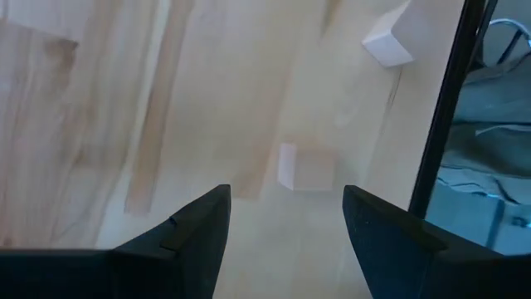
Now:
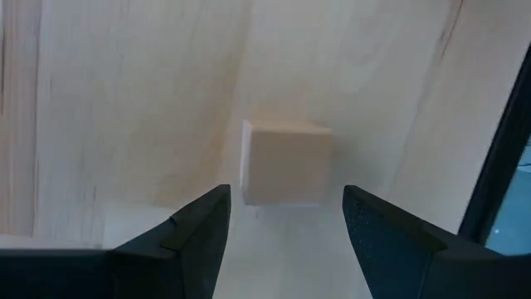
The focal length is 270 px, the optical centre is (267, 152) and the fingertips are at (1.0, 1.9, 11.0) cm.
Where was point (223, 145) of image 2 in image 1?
[269, 158]
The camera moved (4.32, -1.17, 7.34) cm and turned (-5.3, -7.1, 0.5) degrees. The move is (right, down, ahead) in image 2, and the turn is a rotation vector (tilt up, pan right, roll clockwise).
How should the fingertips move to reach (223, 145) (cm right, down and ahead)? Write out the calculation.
Match in image 1: (269, 158)
Lens distortion: small
Corrected for the turn = (269, 158) rotated by (5.3, 7.1, -0.5) degrees = (303, 133)
Shift in x = 303 - 223 = 80 px
Pixels from centre = 303 - 267 = 36 px
Depth = (focal length · move right - pixels from centre · move ahead) / shift = (270 · 4.32 - 36 · 7.34) / 80 = (1166.4 - 264.24) / 80 = 902.16 / 80 = 11.3 cm
Right of the camera = (x - centre x) · depth / focal length = (223 - 267) · 11.3 / 270 = -1.8 cm
Down from the camera = (y - centre y) · depth / focal length = (145 - 152) · 11.3 / 270 = -0.3 cm
From the fingertips = (right, down, depth) - fingertips = (-1.8, -0.3, 11.3) - (1.0, 1.9, 11.0) = (-2.8, -2.2, 0.3) cm
If I closed now, would that point be between the fingertips? no
